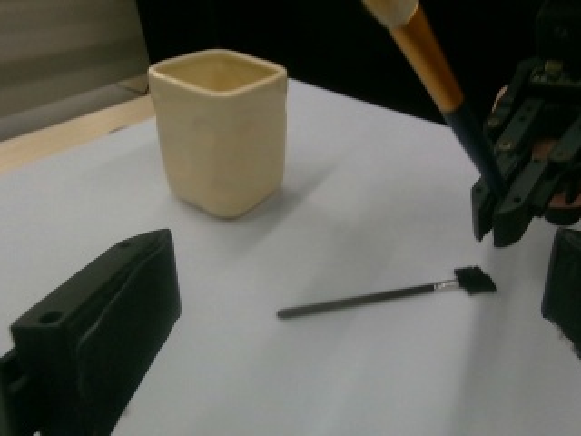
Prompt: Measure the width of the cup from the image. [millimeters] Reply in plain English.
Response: About 98 mm.

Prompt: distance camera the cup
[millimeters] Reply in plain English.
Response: It's 284 mm away.

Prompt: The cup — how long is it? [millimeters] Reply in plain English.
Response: Maybe 138 mm.

